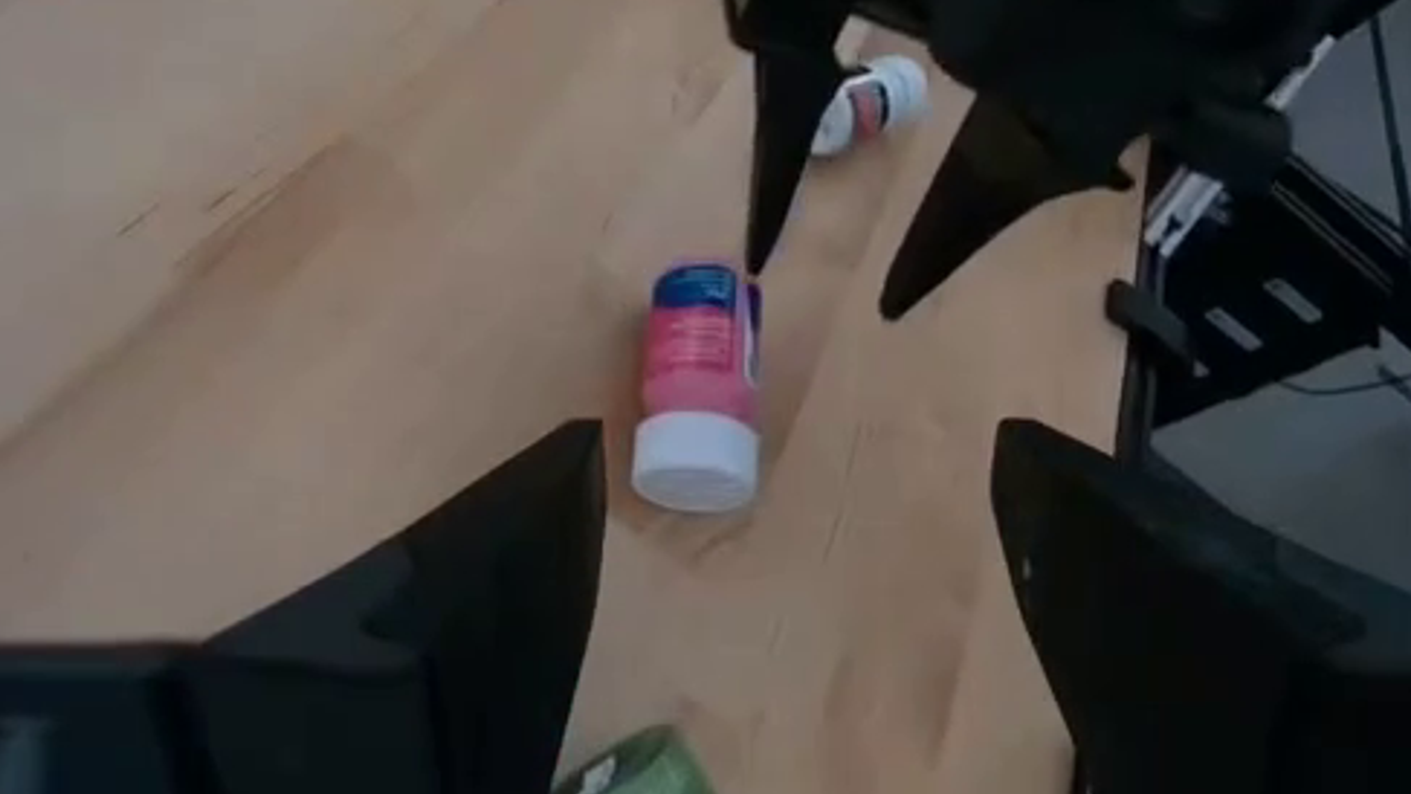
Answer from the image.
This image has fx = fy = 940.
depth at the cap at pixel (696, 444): 280mm
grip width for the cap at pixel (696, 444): 37mm
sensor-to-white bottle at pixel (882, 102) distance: 419mm
